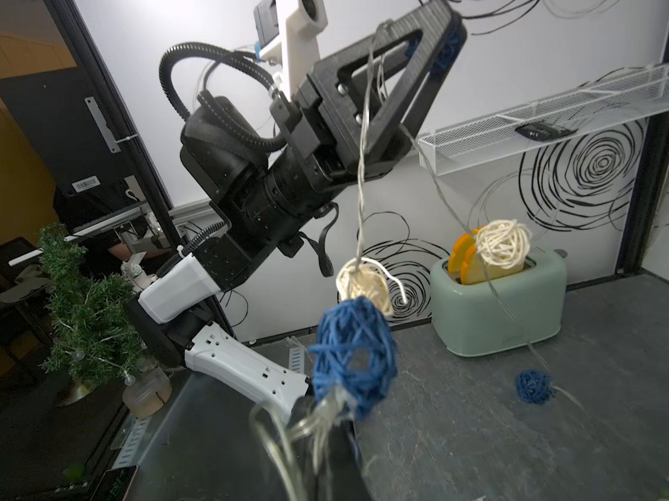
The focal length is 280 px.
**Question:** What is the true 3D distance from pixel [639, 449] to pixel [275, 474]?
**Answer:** 60.5 centimetres.

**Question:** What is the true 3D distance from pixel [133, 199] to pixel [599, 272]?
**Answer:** 121.6 centimetres.

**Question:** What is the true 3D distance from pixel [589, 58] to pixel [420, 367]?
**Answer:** 63.4 centimetres.

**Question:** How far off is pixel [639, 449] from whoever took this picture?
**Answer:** 42.4 centimetres.

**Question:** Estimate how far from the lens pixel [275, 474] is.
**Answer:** 6.2 centimetres.

